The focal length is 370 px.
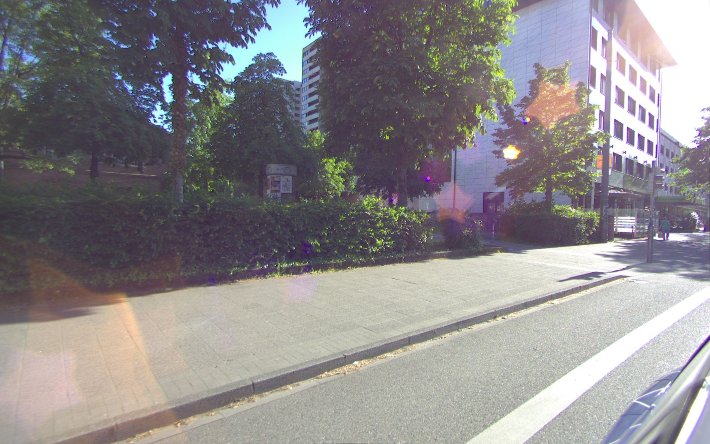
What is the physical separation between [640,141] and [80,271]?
4878cm

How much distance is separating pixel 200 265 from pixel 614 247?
59.2 feet

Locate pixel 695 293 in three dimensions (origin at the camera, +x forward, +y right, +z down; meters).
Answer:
(7.35, 6.91, 1.45)

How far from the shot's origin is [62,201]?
5.67 metres

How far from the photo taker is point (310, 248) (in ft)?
28.0

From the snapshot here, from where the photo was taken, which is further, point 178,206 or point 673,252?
point 673,252

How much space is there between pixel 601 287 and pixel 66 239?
33.1 feet

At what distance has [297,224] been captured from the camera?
844 centimetres

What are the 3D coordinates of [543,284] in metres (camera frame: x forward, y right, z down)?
(7.54, 3.96, 1.31)

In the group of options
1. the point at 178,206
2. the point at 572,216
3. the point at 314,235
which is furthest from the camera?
the point at 572,216

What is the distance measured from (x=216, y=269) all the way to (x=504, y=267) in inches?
279

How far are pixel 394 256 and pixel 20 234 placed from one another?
7660 mm

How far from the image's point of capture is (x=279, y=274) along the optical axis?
7.64 m

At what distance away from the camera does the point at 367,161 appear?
27.3 meters

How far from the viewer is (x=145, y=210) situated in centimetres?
631

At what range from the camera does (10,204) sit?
5271 mm

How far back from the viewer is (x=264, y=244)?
7804mm

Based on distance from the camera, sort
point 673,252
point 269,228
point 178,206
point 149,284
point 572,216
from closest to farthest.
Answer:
point 149,284, point 178,206, point 269,228, point 673,252, point 572,216

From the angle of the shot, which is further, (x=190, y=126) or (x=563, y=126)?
(x=563, y=126)

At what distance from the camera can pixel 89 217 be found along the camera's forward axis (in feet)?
19.6

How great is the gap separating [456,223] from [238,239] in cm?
788

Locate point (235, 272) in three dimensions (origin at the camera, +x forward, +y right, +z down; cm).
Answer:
(710, -223, 103)

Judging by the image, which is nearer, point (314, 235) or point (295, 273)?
point (295, 273)
